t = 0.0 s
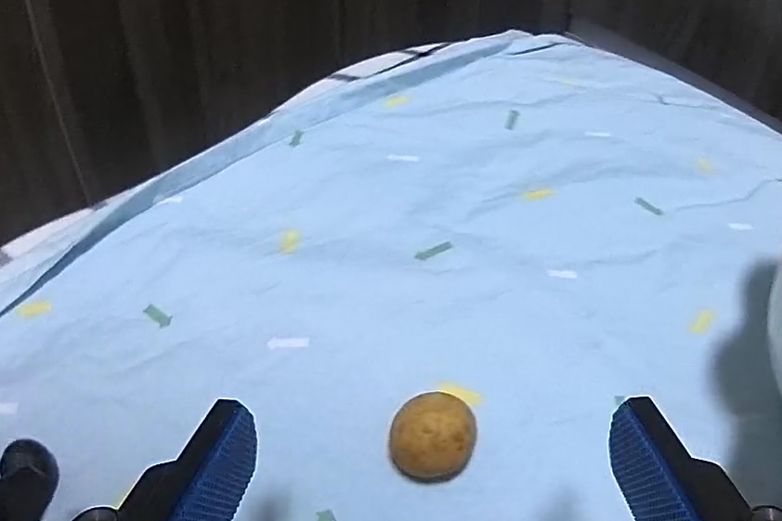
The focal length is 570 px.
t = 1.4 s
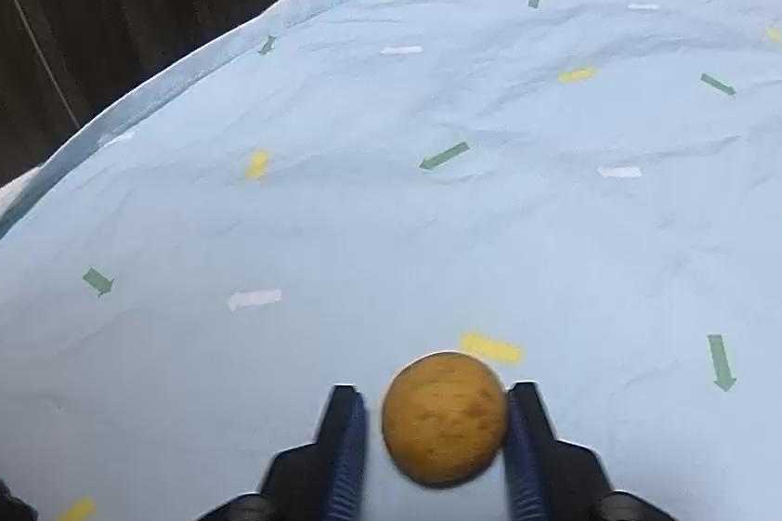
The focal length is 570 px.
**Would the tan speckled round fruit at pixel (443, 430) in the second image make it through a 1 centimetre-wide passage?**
Nope

